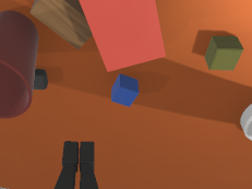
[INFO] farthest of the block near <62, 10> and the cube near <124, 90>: the cube
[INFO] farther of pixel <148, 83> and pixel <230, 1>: pixel <148, 83>
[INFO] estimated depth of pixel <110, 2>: 21.1cm
